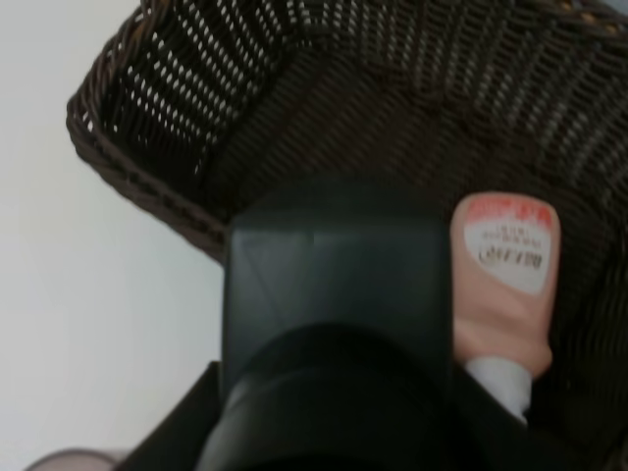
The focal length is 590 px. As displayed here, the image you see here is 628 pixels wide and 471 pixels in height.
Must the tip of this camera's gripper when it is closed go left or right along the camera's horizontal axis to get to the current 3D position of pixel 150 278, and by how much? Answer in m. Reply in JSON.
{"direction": "left", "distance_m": 0.105}

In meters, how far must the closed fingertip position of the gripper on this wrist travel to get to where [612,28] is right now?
0.243

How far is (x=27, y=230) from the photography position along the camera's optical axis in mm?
379

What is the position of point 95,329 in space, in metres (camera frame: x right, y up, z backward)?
(-0.130, -0.054, -0.357)

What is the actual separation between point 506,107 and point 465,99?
0.081 ft

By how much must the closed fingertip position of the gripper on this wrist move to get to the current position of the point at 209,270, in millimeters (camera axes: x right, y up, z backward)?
(-68, 12, -241)

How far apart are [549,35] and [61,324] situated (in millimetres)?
315

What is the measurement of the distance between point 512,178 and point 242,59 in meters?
0.183

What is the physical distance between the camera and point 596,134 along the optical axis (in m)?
0.325

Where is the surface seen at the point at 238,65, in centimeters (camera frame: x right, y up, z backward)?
(-4.6, 11.0, -37.4)

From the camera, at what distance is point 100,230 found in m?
0.375

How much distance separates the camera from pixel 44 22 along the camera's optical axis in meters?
0.425

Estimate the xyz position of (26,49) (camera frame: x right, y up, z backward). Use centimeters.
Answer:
(-20.1, 13.4, -41.9)

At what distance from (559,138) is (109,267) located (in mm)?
278

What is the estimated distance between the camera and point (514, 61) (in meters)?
0.319

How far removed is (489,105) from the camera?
1.152ft

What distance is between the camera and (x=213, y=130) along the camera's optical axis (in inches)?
14.93

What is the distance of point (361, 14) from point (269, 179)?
113 mm

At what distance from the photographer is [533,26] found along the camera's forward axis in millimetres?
297

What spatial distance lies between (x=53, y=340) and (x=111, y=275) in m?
0.050

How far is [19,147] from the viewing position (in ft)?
1.301

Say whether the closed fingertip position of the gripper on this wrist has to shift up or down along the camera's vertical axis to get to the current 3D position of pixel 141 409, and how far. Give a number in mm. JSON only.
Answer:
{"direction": "down", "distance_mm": 67}
